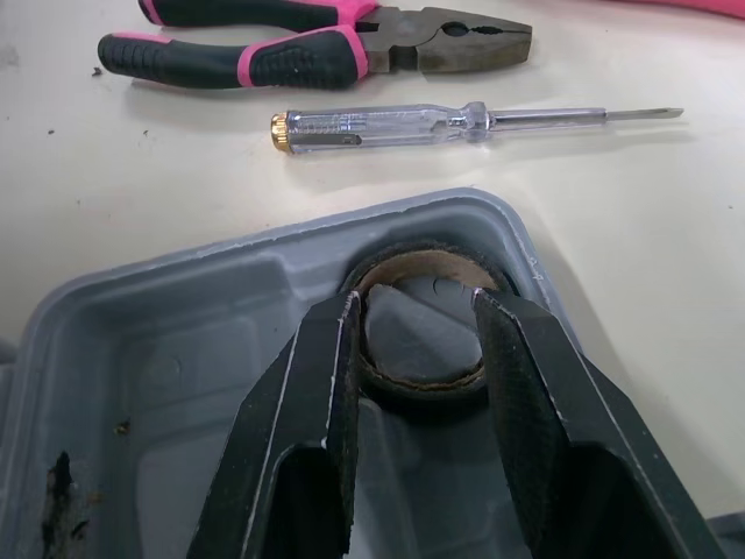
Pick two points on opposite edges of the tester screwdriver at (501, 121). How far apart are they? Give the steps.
True span ~ 13.1 cm
Endpoints: (271, 133), (683, 112)
Apparent span = sqrt((683 - 271)**2 + (133 - 112)**2) = 413 px
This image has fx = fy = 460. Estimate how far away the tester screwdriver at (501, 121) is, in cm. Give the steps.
Depth = focal length * true span / apparent span = 460 * 13.1 / 413 = 14.6 cm
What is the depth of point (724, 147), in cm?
13.9
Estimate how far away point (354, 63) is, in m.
0.15
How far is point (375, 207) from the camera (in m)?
0.11
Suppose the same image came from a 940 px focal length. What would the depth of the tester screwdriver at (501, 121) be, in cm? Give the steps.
Depth = focal length * true span / apparent span = 940 * 13.1 / 413 = 29.8 cm
